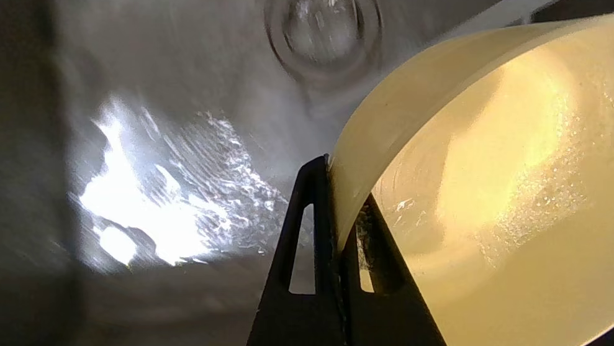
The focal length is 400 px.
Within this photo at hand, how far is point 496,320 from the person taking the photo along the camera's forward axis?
0.167 metres

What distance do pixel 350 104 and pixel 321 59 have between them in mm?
52

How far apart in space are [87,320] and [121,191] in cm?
12.0

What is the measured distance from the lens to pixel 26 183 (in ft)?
0.886

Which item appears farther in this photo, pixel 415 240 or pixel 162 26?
pixel 162 26

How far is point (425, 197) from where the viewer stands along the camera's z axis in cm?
16.7

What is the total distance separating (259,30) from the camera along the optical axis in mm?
373

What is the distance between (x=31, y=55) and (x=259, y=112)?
0.185 m

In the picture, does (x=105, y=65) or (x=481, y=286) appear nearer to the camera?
(x=481, y=286)

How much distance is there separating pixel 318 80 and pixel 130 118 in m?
0.177

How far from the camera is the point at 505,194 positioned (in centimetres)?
17.2

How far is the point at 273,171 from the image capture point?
1.284ft

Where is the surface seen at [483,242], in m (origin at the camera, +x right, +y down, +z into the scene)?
(0.077, 0.031, 0.178)

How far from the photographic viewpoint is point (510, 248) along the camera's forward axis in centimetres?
17.6

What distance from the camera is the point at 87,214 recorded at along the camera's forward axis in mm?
343

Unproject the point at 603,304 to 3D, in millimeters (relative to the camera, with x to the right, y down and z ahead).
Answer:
(112, 50, 154)

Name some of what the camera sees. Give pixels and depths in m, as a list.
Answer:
- drain strainer (323, 20): 0.390 m
- pale-yellow bowl (518, 210): 0.174 m
